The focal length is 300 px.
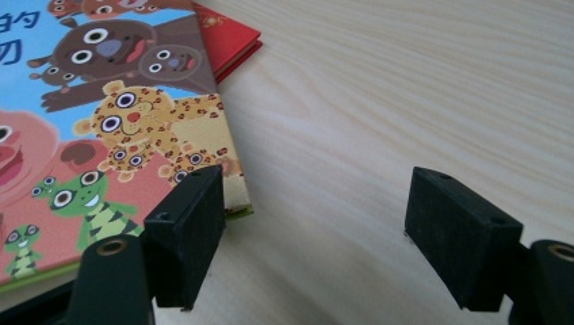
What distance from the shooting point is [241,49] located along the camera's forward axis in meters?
0.178

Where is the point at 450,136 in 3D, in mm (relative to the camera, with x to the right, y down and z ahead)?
(86, -14, 154)

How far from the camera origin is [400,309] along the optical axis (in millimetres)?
114

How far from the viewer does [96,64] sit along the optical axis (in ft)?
0.523

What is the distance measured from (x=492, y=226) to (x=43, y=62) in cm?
21.2

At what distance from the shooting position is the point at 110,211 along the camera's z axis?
97 mm

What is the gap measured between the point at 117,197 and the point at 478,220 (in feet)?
0.351

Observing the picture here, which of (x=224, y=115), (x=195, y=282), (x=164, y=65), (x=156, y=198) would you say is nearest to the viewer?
(x=195, y=282)

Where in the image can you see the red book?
(226, 34)

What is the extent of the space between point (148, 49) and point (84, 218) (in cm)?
11.0

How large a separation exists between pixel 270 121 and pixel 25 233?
11.2 cm

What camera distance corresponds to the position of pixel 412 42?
190 millimetres

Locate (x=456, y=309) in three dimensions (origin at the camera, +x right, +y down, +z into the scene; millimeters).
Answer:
(66, 57, 114)

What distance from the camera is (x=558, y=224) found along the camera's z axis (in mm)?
130

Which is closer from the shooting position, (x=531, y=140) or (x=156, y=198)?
(x=156, y=198)

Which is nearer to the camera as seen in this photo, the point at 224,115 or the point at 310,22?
the point at 224,115

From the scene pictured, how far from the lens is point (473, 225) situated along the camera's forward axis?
68mm

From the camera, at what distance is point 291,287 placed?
0.119 m
